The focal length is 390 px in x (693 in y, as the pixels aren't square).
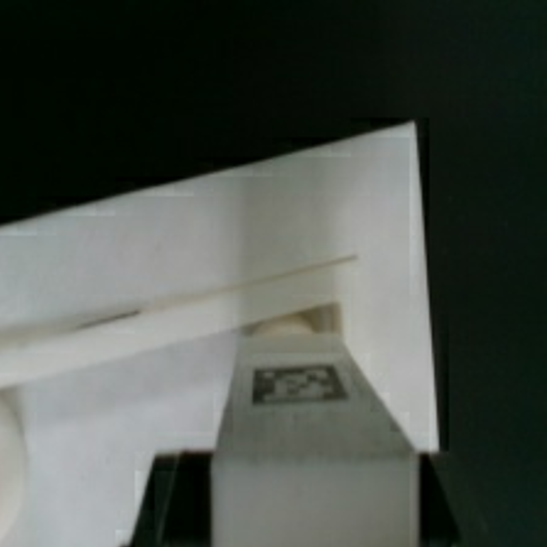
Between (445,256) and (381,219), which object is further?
(445,256)

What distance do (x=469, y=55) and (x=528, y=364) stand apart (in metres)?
0.069

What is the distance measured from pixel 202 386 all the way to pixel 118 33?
0.079 meters

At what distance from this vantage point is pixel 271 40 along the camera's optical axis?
14.0 centimetres

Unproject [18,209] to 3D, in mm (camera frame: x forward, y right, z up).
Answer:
(144, -94, 13)

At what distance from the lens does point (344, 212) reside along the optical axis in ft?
0.383

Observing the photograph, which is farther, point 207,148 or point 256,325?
point 207,148

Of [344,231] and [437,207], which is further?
[437,207]

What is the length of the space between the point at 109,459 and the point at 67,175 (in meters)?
0.062

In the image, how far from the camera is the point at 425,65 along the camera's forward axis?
0.461 ft

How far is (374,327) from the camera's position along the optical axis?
11.9 centimetres

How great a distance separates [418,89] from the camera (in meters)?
0.141

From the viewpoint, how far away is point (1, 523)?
5.28 inches

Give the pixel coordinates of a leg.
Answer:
(302,405)

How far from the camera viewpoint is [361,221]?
4.60 inches

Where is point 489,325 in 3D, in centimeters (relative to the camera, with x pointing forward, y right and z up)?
(14.5, 8.1, -1.1)

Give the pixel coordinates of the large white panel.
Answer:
(195, 271)

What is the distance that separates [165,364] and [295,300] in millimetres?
57

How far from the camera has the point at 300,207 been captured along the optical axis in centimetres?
11.7
